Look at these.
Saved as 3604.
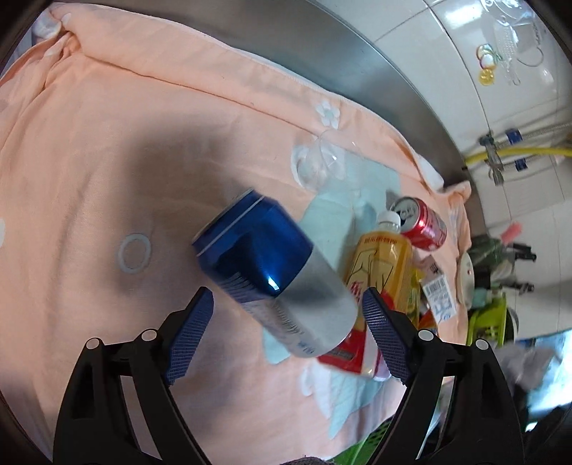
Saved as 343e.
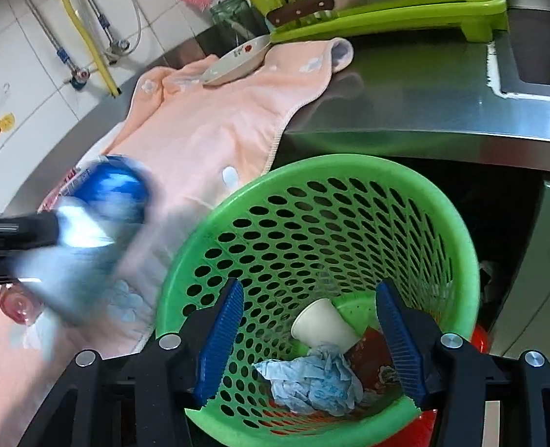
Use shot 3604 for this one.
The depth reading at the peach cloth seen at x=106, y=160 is 12.0 centimetres.
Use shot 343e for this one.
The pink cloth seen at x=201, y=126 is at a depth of 41.1 centimetres.
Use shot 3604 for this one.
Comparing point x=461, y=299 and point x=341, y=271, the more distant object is point x=461, y=299.
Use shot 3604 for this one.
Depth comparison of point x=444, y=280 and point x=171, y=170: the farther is point x=444, y=280.
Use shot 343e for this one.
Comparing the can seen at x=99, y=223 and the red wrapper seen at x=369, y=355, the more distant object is the red wrapper.
